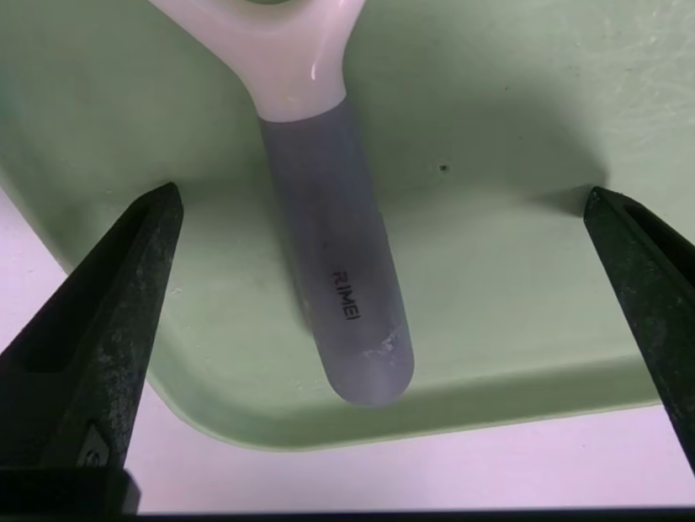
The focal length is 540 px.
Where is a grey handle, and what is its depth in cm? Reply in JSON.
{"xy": [342, 255], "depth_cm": 11.0}
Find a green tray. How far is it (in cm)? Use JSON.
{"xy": [559, 39], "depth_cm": 10.3}
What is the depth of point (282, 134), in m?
0.099
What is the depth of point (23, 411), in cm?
6.8
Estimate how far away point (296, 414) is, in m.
0.175
